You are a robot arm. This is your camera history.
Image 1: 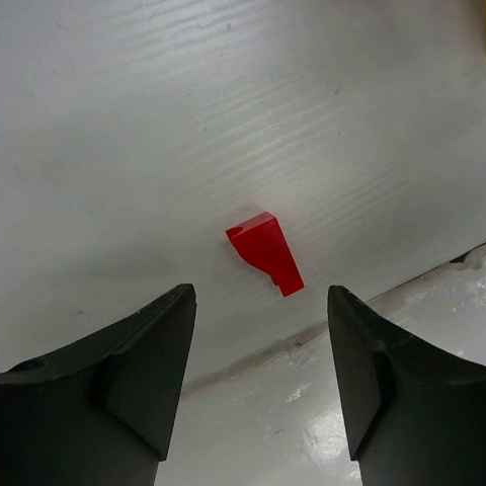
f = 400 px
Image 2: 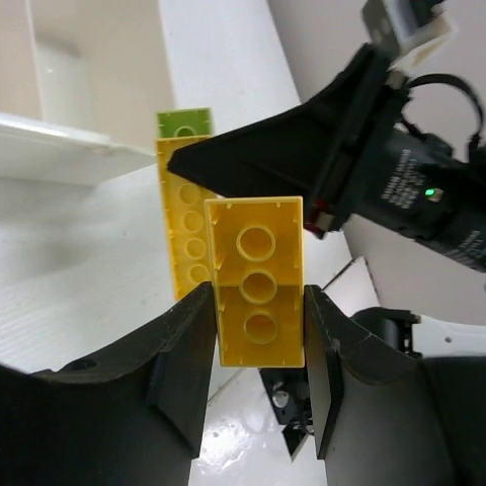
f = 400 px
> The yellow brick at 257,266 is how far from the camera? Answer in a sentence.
It's about 0.138m away.
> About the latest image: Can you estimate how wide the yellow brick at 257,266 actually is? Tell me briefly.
0.031m wide.
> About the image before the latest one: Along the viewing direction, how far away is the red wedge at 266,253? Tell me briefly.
Around 0.153m.
